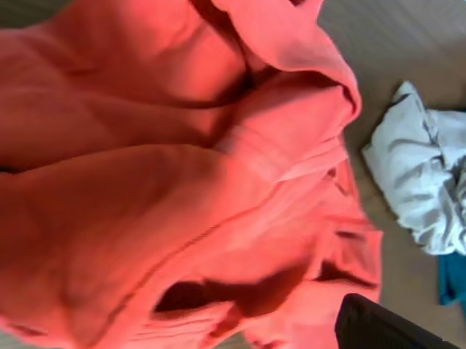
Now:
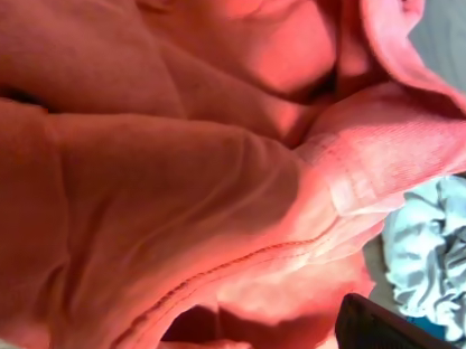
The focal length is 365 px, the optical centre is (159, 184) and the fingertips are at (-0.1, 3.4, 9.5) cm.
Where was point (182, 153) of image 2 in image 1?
[112, 175]
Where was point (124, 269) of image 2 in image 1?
[102, 262]
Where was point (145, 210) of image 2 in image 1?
[100, 219]
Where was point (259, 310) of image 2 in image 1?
[240, 274]
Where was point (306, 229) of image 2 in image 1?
[248, 200]
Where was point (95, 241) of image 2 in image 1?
[71, 247]
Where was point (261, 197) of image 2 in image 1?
[188, 188]
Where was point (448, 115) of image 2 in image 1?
[323, 85]
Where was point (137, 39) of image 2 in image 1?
[63, 104]
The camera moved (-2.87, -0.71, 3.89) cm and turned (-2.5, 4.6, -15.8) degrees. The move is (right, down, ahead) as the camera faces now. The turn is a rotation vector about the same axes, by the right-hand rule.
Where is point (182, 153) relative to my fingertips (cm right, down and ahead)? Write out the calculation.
Match in image 1: (112, 175)
Lens distortion: small
Without the rotation = (112, 175) rotated by (2.5, -4.6, 15.8) degrees = (89, 142)
Disparity in x = 89 - 182 = -93 px
Pixels from centre = 89 - 159 = -70 px
Depth = (focal length * move right - pixels from centre * move ahead) / disparity = (365 * (-2.87) - (-70) * 3.89) / (-93) = (-1047.55 - (-272.3)) / (-93) = -775.25 / (-93) = 8.3 cm
Right of the camera = (x - centre x) * depth / focal length = (182 - 159) * 8.3 / 365 = 0.5 cm
Down from the camera = (y - centre y) * depth / focal length = (153 - 184) * 8.3 / 365 = -0.7 cm
From the fingertips = (right, down, depth) - fingertips = (0.5, -0.7, 8.3) - (-0.1, 3.4, 9.5) = (0.6, -4.1, -1.2) cm
Between the fingers? no
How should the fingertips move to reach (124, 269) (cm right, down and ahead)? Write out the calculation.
Match in image 1: (102, 262)
Lens distortion: small
Without the rotation = (102, 262) rotated by (2.5, -4.6, 15.8) degrees = (55, 224)
Disparity in x = 55 - 124 = -69 px
Pixels from centre = 55 - 159 = -104 px
Depth = (focal length * move right - pixels from centre * move ahead) / disparity = (365 * (-2.87) - (-104) * 3.89) / (-69) = (-1047.55 - (-404.56)) / (-69) = -642.99 / (-69) = 9.3 cm
Right of the camera = (x - centre x) * depth / focal length = (124 - 159) * 9.3 / 365 = -0.9 cm
Down from the camera = (y - centre y) * depth / focal length = (269 - 184) * 9.3 / 365 = 2.2 cm
From the fingertips = (right, down, depth) - fingertips = (-0.9, 2.2, 9.3) - (-0.1, 3.4, 9.5) = (-0.8, -1.2, -0.2) cm
Between the fingers? maybe
